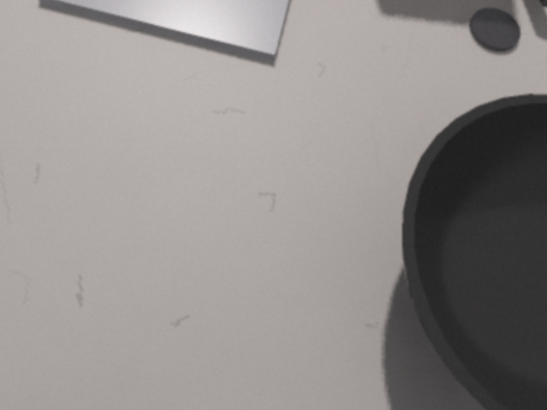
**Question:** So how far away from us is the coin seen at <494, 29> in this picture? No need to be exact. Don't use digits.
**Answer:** one hundred eighty-four millimetres

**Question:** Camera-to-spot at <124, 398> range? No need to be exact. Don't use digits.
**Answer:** one hundred twenty-four millimetres

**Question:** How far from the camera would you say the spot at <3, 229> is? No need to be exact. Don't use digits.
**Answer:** one hundred thirty-five millimetres

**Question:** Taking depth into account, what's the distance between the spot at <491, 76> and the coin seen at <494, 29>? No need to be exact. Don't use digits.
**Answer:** nineteen millimetres

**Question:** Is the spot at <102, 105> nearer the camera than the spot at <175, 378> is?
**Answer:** no

